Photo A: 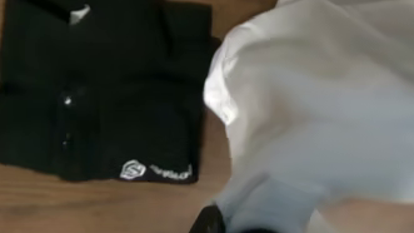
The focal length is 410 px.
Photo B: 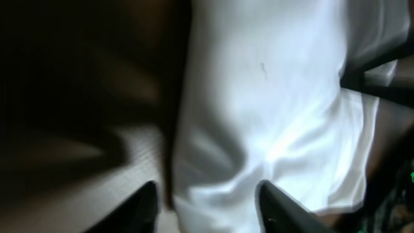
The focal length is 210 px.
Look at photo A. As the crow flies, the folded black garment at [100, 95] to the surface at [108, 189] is 10.6 cm.
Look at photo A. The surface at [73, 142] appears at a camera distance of 38.0 cm.
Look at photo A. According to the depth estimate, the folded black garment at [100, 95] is 38.5 cm from the camera.
